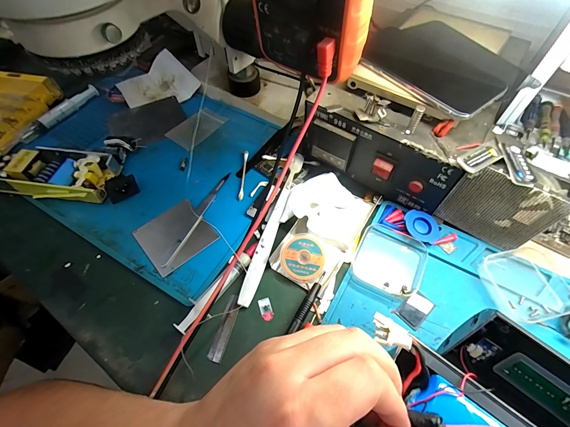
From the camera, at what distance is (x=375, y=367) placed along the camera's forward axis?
14.0 cm

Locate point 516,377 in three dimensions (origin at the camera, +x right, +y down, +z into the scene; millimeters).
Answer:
(164, 117, 205)

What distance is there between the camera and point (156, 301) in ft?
0.883

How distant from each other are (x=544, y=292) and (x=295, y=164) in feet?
0.884

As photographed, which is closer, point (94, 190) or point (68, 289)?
point (68, 289)

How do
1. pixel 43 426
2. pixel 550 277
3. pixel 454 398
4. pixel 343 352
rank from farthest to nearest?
pixel 550 277, pixel 43 426, pixel 454 398, pixel 343 352

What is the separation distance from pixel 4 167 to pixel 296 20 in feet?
1.123

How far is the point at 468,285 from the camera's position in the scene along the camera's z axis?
27.2 cm

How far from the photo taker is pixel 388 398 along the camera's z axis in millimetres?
140

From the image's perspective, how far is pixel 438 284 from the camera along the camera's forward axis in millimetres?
273

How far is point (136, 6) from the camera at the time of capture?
0.714 feet

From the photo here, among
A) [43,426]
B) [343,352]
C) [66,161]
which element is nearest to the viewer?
[343,352]

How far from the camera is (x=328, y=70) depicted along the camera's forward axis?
0.209 meters

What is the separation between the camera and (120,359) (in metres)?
0.241

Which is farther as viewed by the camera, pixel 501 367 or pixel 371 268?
pixel 371 268

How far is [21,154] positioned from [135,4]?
23.0 centimetres

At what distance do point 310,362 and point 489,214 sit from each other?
0.230 m

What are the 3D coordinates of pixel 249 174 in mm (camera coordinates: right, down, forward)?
(-42, -46, 345)

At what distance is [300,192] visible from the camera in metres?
0.318

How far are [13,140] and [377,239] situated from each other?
44.4 centimetres

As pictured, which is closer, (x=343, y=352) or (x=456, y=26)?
(x=343, y=352)

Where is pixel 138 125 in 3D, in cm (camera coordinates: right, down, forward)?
(-19.7, -11.9, 39.0)

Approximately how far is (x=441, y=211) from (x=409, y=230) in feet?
0.135
